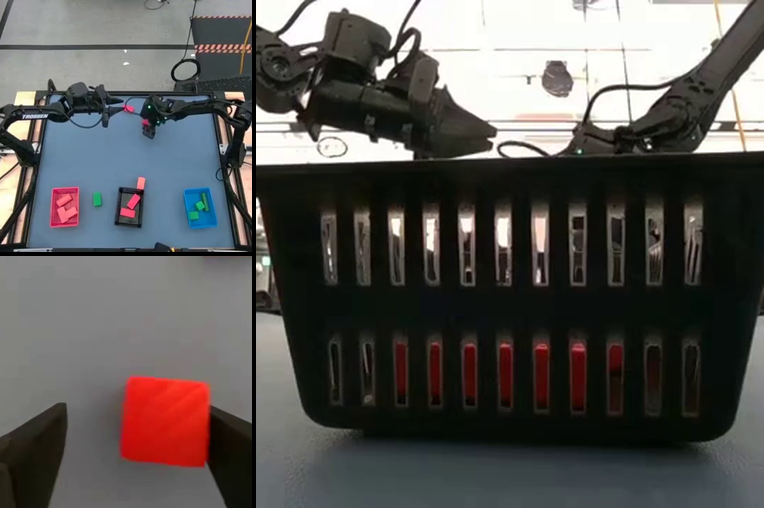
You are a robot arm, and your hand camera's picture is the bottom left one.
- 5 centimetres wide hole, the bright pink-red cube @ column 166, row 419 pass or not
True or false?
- True
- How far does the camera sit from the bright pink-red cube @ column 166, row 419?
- I'd estimate 8.2 centimetres.
